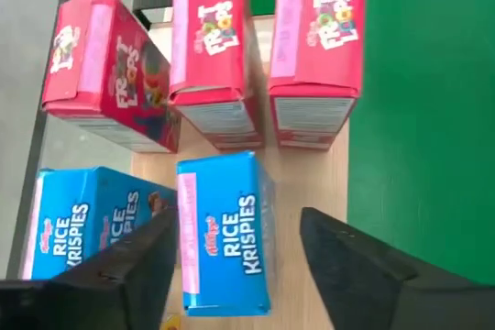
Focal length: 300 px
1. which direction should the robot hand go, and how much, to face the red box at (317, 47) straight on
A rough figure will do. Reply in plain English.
Approximately 4 cm right and 6 cm up.
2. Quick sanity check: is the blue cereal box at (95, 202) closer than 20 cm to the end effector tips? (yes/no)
yes
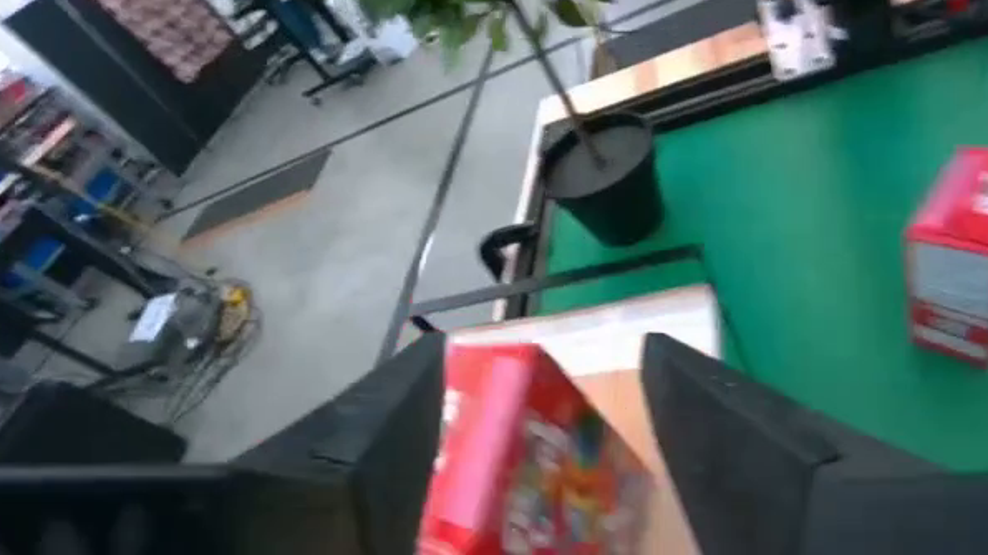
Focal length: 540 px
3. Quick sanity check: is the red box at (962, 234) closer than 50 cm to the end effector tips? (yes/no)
yes
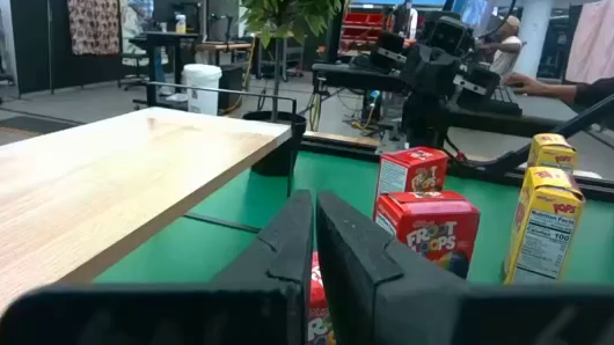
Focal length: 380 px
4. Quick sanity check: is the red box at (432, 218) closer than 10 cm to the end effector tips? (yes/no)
no
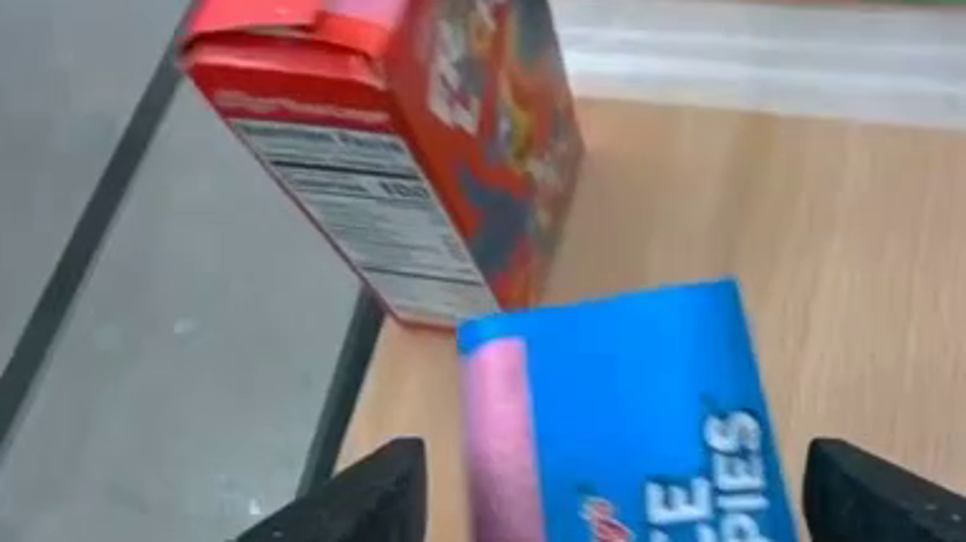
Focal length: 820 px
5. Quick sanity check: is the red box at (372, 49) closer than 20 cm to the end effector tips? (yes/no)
yes
